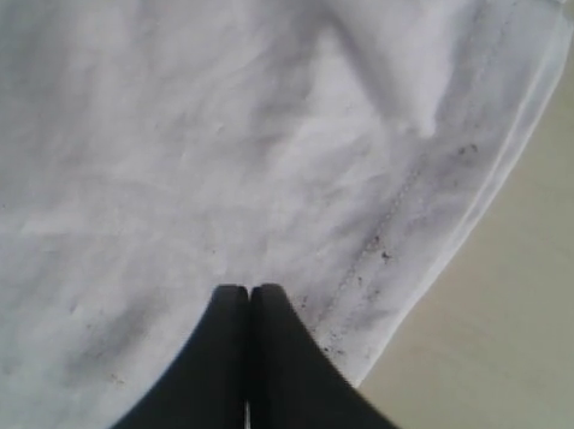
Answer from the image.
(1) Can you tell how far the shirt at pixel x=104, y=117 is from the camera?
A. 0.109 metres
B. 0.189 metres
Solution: B. 0.189 metres
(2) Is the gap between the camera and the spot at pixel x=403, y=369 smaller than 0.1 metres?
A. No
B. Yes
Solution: A. No
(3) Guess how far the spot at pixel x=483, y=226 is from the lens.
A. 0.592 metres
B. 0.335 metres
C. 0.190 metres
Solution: C. 0.190 metres
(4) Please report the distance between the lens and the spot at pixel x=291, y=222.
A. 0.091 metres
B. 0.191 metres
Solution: B. 0.191 metres
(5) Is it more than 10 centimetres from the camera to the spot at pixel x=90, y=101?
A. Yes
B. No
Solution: A. Yes
